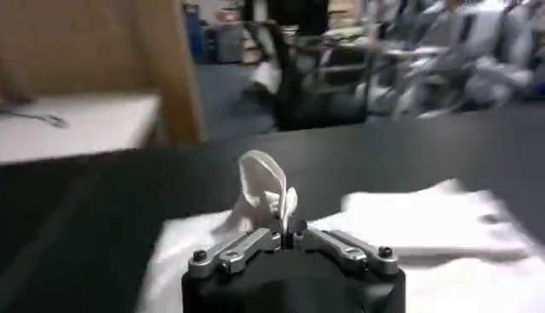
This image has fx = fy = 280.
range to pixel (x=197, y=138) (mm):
1122
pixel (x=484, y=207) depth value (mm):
377
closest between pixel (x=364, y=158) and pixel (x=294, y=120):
pixel (x=364, y=158)
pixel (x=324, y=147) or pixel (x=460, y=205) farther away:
pixel (x=324, y=147)
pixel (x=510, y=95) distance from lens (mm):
1739
